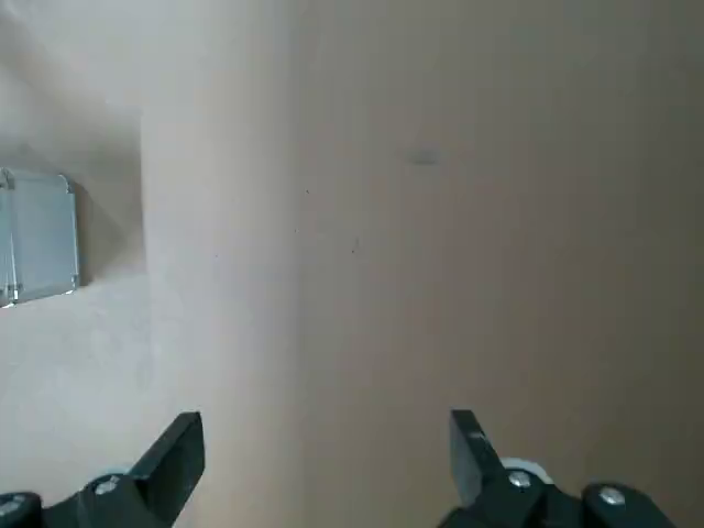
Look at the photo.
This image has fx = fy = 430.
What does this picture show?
A pale, mostly bare surface seen past two black gripper fingers, with a clear box-like object partly in view at the left edge.
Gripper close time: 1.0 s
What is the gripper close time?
1.0 s
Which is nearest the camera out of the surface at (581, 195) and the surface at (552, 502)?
Pretty sure it's the surface at (552, 502).
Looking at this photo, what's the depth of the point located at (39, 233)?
About 20.5 inches.
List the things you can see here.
black gripper fingers, clear box-like object, pale surface
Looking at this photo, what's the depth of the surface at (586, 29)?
Roughly 21.7 inches.
